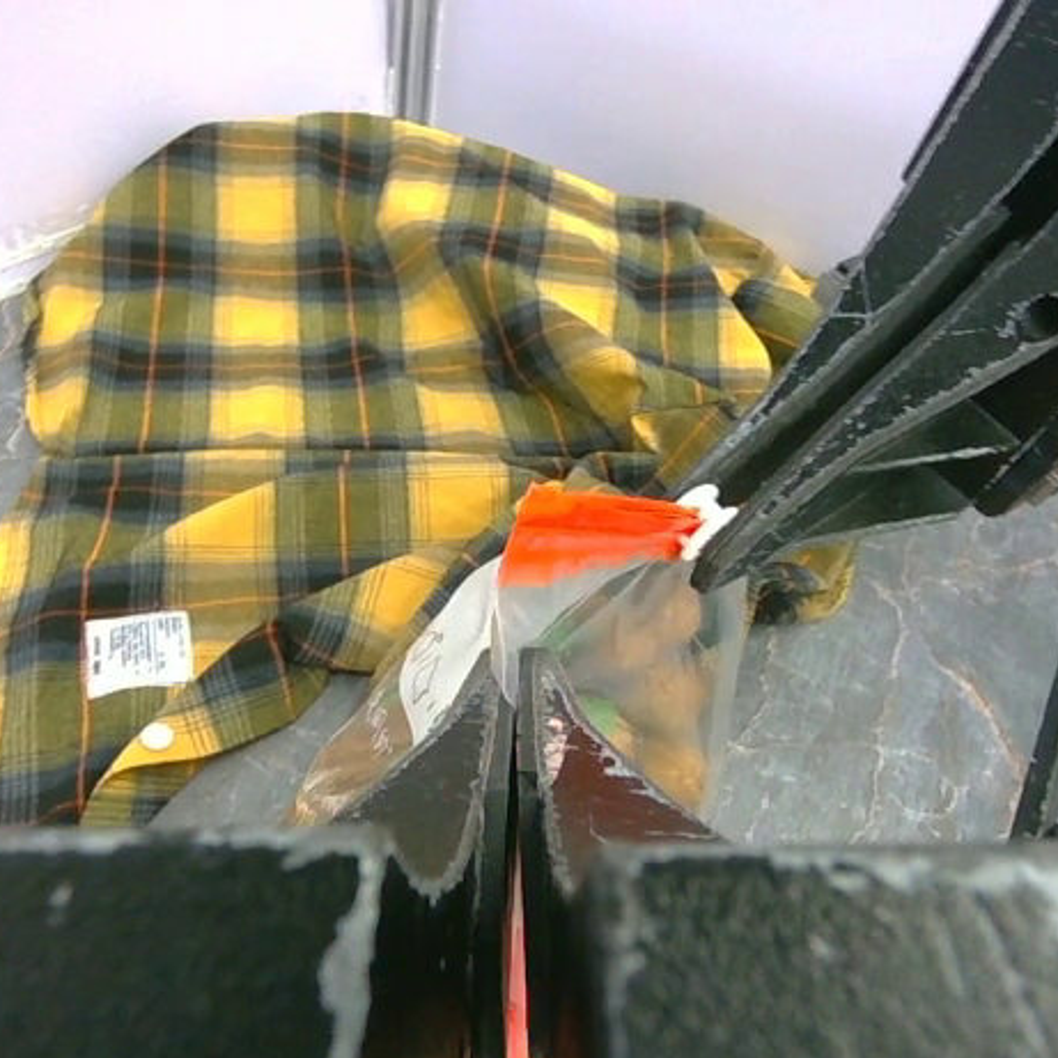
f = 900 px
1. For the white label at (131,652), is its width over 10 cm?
No
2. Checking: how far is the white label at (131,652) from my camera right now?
Maybe 42.9 cm.
